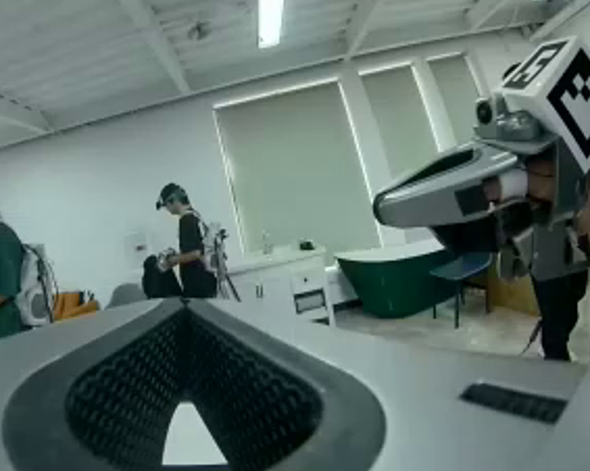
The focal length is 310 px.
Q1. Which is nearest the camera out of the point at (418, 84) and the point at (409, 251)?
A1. The point at (409, 251)

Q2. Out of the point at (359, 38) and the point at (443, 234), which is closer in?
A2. The point at (443, 234)

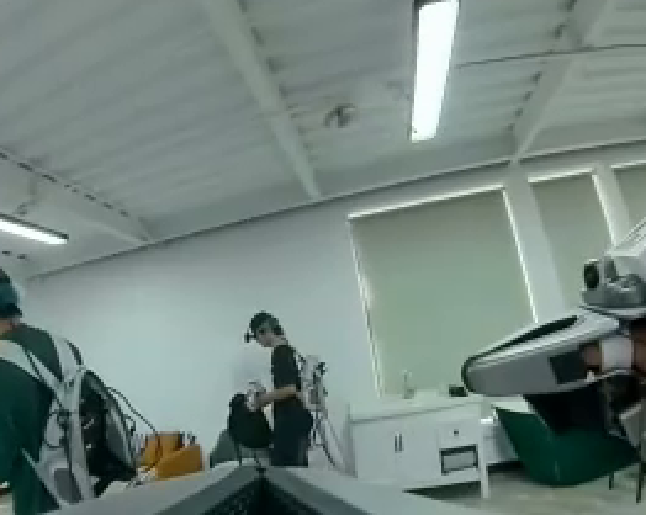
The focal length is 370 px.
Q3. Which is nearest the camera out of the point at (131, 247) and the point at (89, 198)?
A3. The point at (89, 198)

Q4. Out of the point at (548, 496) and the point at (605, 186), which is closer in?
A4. The point at (548, 496)

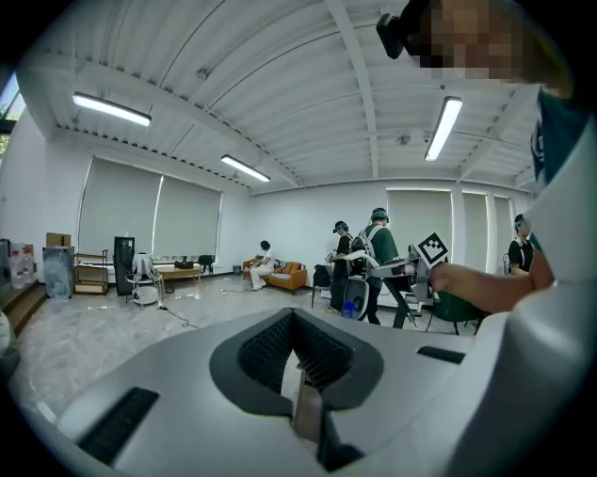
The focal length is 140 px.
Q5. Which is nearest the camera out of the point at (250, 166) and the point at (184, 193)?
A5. The point at (250, 166)

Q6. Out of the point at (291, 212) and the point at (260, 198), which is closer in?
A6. The point at (291, 212)

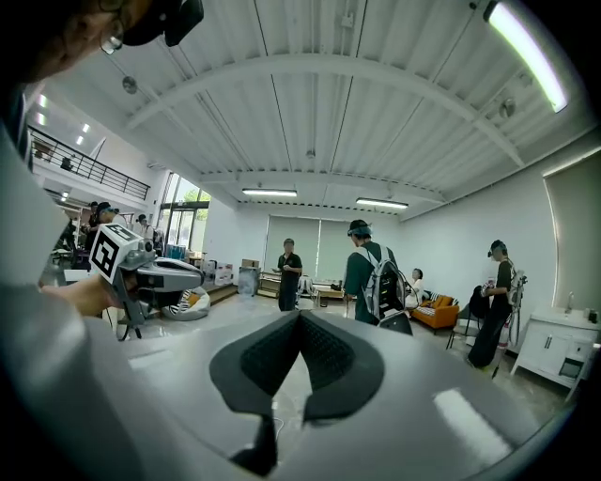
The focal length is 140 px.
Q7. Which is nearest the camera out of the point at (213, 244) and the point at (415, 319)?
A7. The point at (415, 319)

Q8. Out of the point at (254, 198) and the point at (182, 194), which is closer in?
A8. The point at (254, 198)

